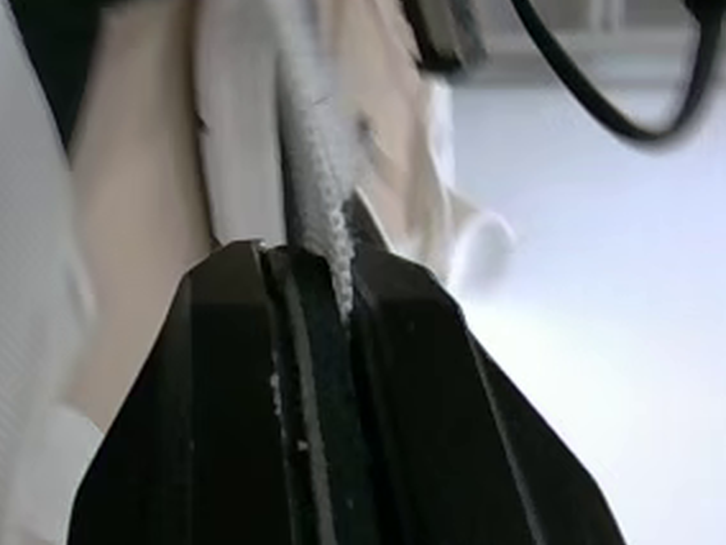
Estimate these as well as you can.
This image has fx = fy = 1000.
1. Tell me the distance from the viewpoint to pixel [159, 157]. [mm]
307 millimetres
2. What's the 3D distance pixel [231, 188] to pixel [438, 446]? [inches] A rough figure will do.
11 inches
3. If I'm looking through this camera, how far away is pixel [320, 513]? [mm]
62 millimetres
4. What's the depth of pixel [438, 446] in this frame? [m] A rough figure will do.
0.06 metres
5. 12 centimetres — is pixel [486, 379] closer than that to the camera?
Yes
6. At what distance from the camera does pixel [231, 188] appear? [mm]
329 millimetres
